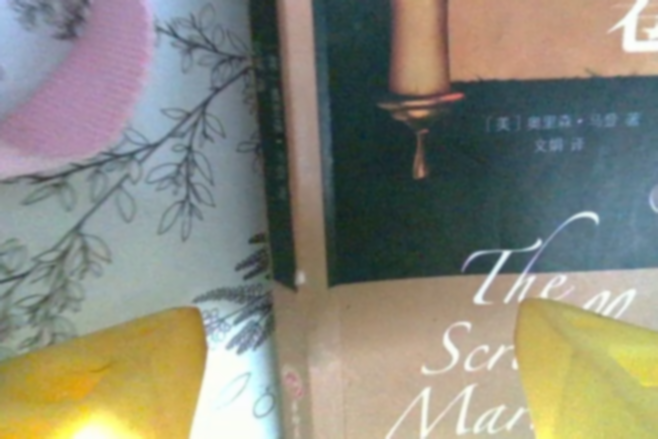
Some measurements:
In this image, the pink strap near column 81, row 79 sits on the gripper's left.
